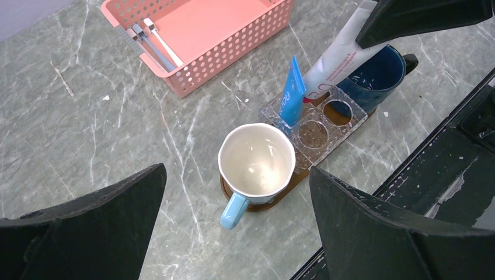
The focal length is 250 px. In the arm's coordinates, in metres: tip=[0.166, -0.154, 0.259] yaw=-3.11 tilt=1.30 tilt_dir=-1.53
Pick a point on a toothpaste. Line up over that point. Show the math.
Toothpaste: at (291, 104)
Where the gripper would land: (241, 205)
Gap right in the image ≈ 0.056 m
Gap up in the image ≈ 0.114 m
Image right, in the arm's axes = (cos(yaw), sin(yaw)) = (cos(-3.11), sin(-3.11)) = (-1.000, -0.032)
Image up, in the arm's axes = (-sin(yaw), cos(yaw)) = (0.032, -1.000)
Move = gap right × image right + gap up × image up = 0.056 × (-1.000, -0.032) + 0.114 × (0.032, -1.000) = (-0.052, -0.116) m
Target = tip + move = (0.166, -0.154) + (-0.052, -0.116) = (0.114, -0.270) m
Distance to move = √((-0.052)² + (-0.116)²) = 0.127 m
Lined up already (within 0.02 m)? 0.127 ≥ 0.02, so no
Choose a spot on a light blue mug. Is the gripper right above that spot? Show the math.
Light blue mug: at (257, 154)
Where the gripper would land: (241, 205)
Gap right in the image ≈ 0.017 m
Gap up in the image ≈ 0.072 m
Image right, in the arm's axes = (cos(yaw), sin(yaw)) = (cos(-3.11), sin(-3.11)) = (-1.000, -0.032)
Image up, in the arm's axes = (-sin(yaw), cos(yaw)) = (0.032, -1.000)
Move = gap right × image right + gap up × image up = 0.017 × (-1.000, -0.032) + 0.072 × (0.032, -1.000) = (-0.015, -0.073) m
Target = tip + move = (0.166, -0.154) + (-0.015, -0.073) = (0.151, -0.227) m
Distance to move = √((-0.015)² + (-0.073)²) = 0.075 m
Lined up (within 0.02 m)? 0.075 ≥ 0.02, so no
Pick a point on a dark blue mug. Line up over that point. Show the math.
Dark blue mug: at (389, 67)
Where the gripper would land: (241, 205)
Gap right in the image ≈ 0.209 m
Gap up in the image ≈ 0.203 m
Image right, in the arm's axes = (cos(yaw), sin(yaw)) = (cos(-3.11), sin(-3.11)) = (-1.000, -0.032)
Image up, in the arm's axes = (-sin(yaw), cos(yaw)) = (0.032, -1.000)
Move = gap right × image right + gap up × image up = 0.209 × (-1.000, -0.032) + 0.203 × (0.032, -1.000) = (-0.203, -0.210) m
Target = tip + move = (0.166, -0.154) + (-0.203, -0.210) = (-0.037, -0.364) m
Distance to move = √((-0.203)² + (-0.210)²) = 0.292 m
Lined up already (within 0.02 m)? 0.292 ≥ 0.02, so no
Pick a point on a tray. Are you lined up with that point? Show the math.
Tray: at (212, 30)
Where the gripper would land: (241, 205)
Gap right in the image ≈ -0.071 m
Gap up in the image ≈ 0.367 m
Image right, in the arm's axes = (cos(yaw), sin(yaw)) = (cos(-3.11), sin(-3.11)) = (-1.000, -0.032)
Image up, in the arm's axes = (-sin(yaw), cos(yaw)) = (0.032, -1.000)
Move = gap right × image right + gap up × image up = -0.071 × (-1.000, -0.032) + 0.367 × (0.032, -1.000) = (0.083, -0.365) m
Target = tip + move = (0.166, -0.154) + (0.083, -0.365) = (0.249, -0.519) m
Distance to move = √(0.083² + (-0.365)²) = 0.374 m
Lined up (within 0.02 m)? 0.374 ≥ 0.02, so no
